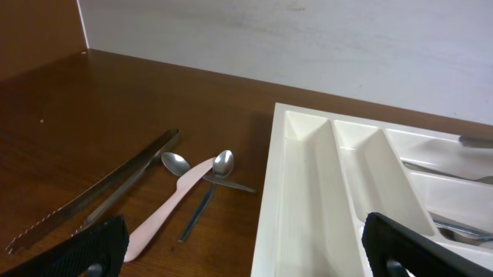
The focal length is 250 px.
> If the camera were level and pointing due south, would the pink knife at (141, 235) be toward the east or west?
east
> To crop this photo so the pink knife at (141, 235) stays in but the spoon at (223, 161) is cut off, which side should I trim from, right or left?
right
